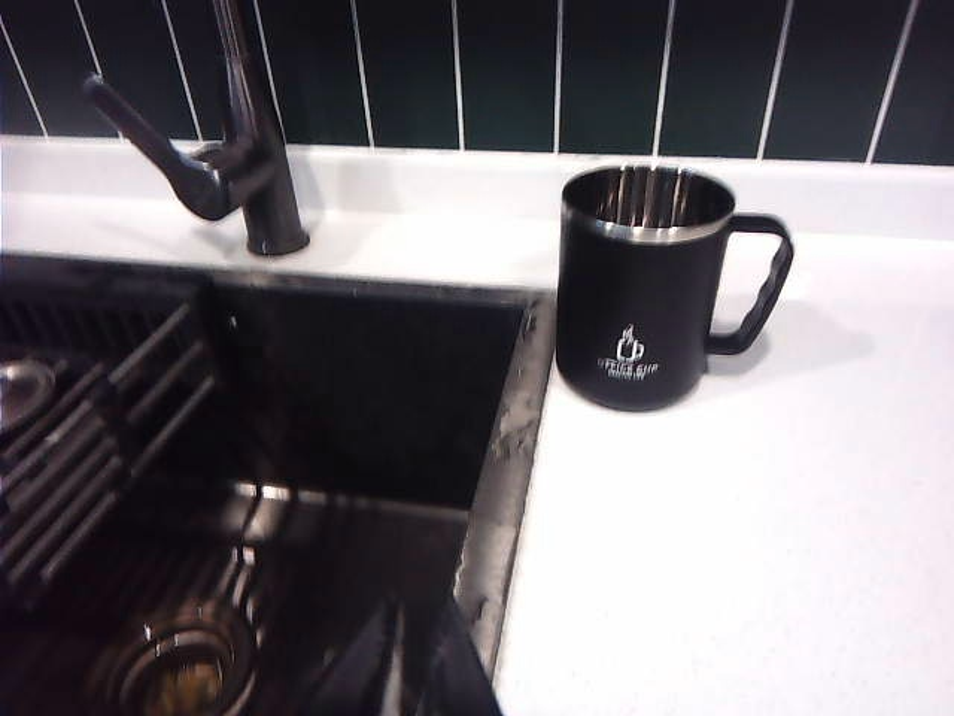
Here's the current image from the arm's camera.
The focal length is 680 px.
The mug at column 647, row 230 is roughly 113 millimetres across.
